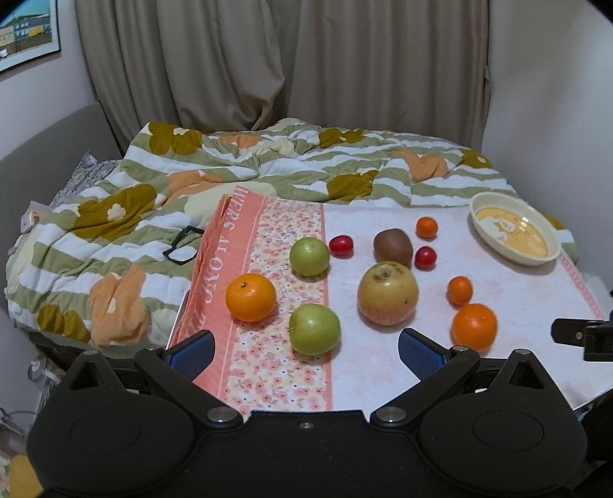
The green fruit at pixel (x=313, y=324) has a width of 52 mm.
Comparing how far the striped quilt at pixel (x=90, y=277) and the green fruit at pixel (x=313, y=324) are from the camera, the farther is the striped quilt.
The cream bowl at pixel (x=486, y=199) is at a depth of 481 mm.
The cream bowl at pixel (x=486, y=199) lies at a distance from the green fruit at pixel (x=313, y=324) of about 451 mm.
